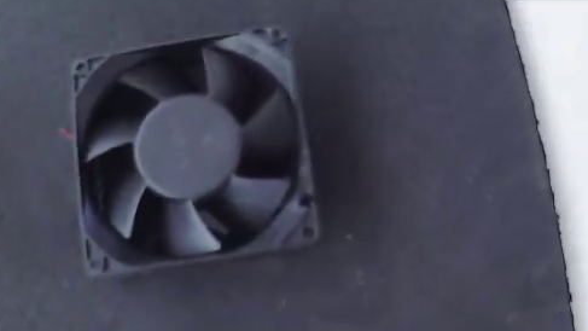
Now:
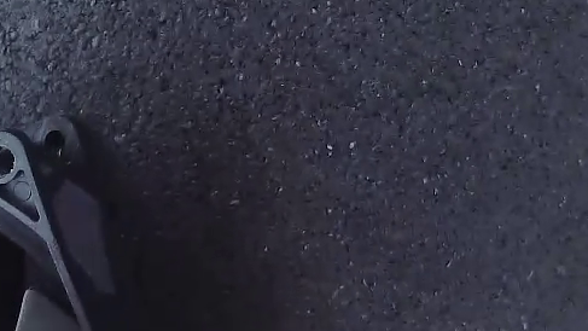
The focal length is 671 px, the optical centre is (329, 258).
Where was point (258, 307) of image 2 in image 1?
[351, 146]
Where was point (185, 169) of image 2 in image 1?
[327, 83]
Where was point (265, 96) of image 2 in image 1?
[364, 60]
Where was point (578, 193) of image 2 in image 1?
[496, 119]
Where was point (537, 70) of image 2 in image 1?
[476, 65]
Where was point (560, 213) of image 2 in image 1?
[488, 126]
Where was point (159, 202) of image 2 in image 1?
[314, 94]
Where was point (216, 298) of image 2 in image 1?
[333, 139]
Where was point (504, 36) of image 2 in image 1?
[462, 50]
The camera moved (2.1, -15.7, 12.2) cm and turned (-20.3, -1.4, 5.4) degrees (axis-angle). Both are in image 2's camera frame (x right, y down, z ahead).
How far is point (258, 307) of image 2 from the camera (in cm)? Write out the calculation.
Match in image 1: (351, 146)
Lens distortion: small
Without the rotation = (351, 146) rotated by (20.3, 1.4, -5.4) degrees = (347, -129)
Disparity in y = -129 - 307 = -436 px
Pixels from centre = -129 - 258 = -387 px
Depth = (focal length * move down - pixels from centre * move ahead) / disparity = (671 * (-15.7) - (-387) * 12.2) / (-436) = (-10534.7 - (-4721.4)) / (-436) = -5813.3 / (-436) = 13.3 cm
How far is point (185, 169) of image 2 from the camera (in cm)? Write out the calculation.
Match in image 1: (327, 83)
Lens distortion: too large to triangulate
Depth ≈ 12.3 cm
